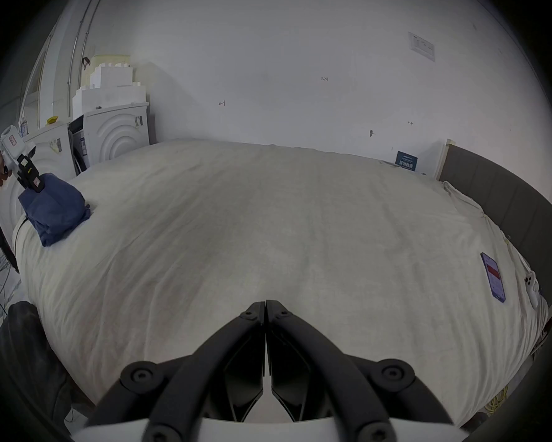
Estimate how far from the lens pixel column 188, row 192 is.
35.8 cm
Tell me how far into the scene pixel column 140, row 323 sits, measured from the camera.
12.5 cm
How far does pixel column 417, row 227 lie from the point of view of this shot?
32.6 cm
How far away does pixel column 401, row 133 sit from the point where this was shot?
88.4 cm
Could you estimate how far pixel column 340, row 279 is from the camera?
20.7 cm
